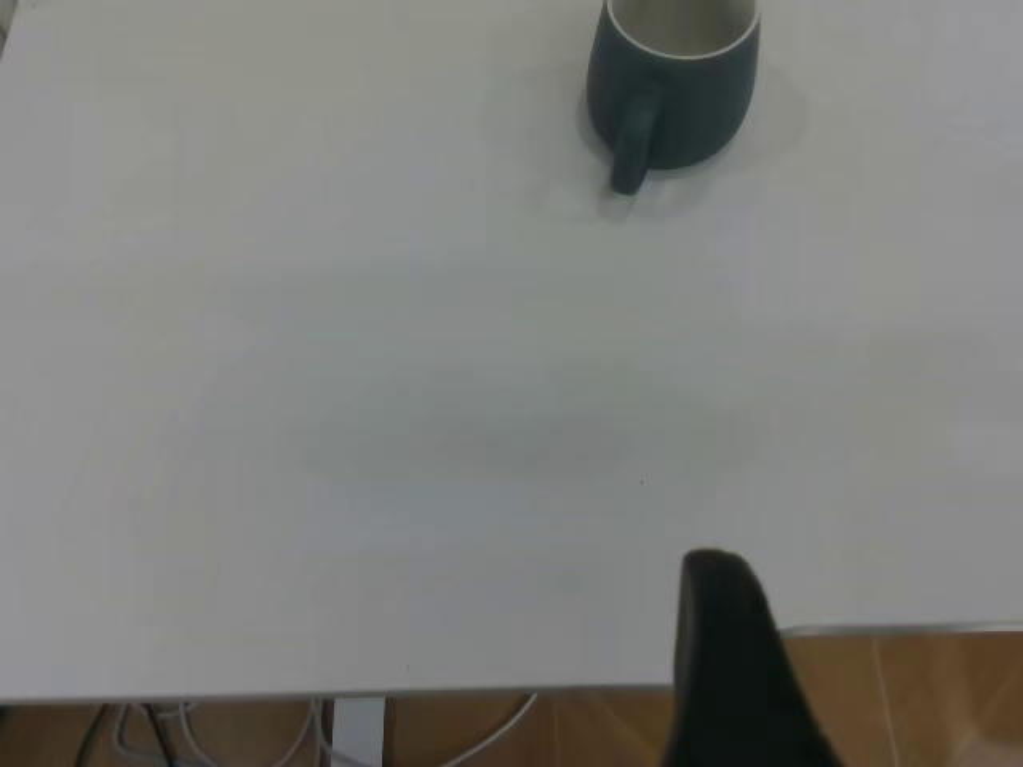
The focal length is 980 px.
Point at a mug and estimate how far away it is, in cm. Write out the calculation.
Location: (673, 63)
Edge pixels: (587, 97), (750, 97)
Apparent size = 750 - 587 = 163 px
Physical size ≈ 8.5 cm
Distance from the camera = focal length · physical size / apparent size = 980 · 8.5 / 163 = 51.1 cm
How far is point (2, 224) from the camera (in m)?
0.500
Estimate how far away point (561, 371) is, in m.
0.470
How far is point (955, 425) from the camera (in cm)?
46.2
